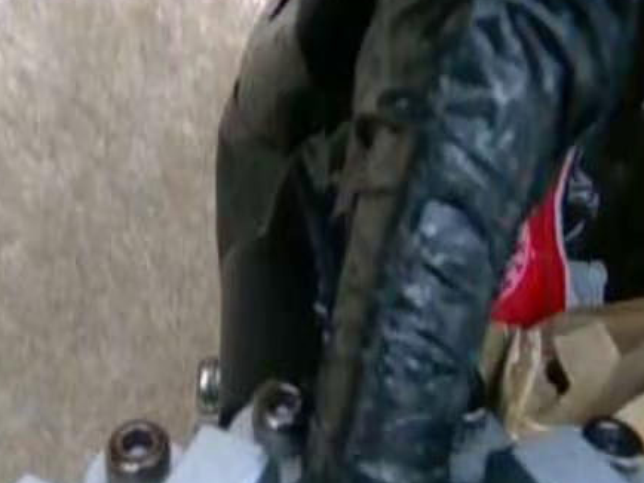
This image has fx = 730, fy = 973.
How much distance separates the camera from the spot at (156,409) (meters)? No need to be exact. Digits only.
0.35
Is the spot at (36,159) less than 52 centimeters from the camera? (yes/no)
yes
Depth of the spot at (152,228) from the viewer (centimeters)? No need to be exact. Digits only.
37
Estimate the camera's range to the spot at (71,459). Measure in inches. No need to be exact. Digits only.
13
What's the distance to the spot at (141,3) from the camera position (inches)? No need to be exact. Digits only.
16
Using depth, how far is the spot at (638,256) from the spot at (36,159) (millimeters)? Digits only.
262
